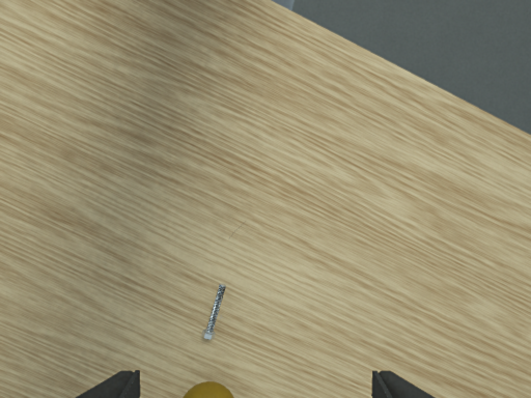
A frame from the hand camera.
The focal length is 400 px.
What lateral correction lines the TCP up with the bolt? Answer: 2.9 centimetres to the left.
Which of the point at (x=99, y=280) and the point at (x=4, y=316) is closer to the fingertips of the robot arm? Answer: The point at (x=99, y=280).
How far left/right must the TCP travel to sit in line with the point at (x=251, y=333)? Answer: 0.4 centimetres to the left.
